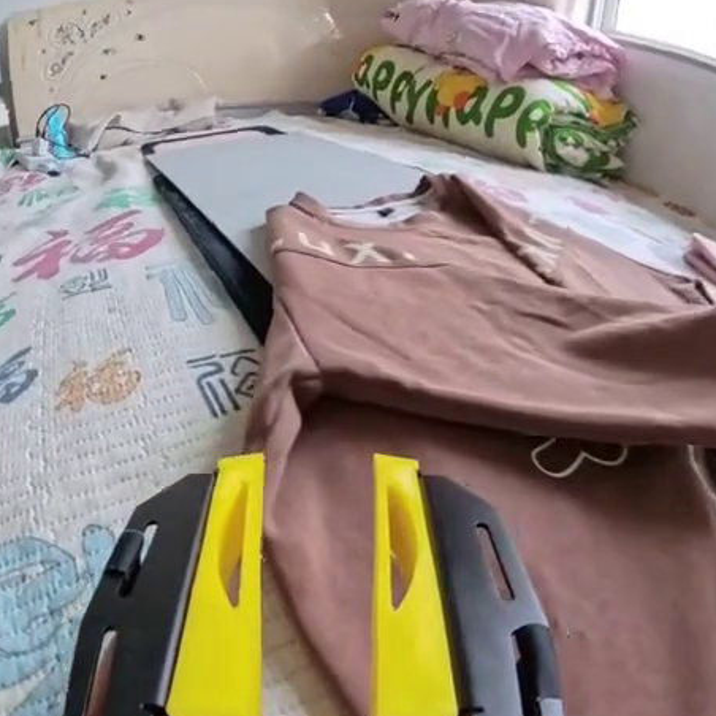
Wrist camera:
Say the depth of point (138, 102). -> Around 137.3 centimetres.
Need the farther of point (559, 453) and point (78, 553) from the camera. -> Point (559, 453), it's more distant.
what's the real distance point (559, 453) to point (138, 102) -> Just about 175.2 centimetres.
